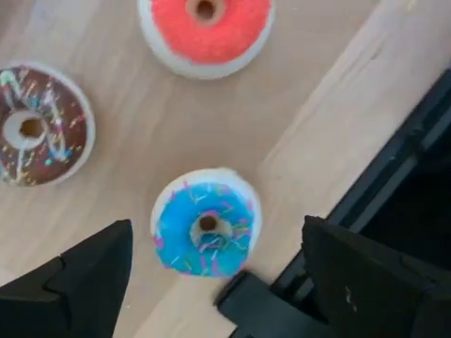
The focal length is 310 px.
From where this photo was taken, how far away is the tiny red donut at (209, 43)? 11.1cm
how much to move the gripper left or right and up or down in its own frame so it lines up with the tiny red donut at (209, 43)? left 0.2cm and up 6.2cm
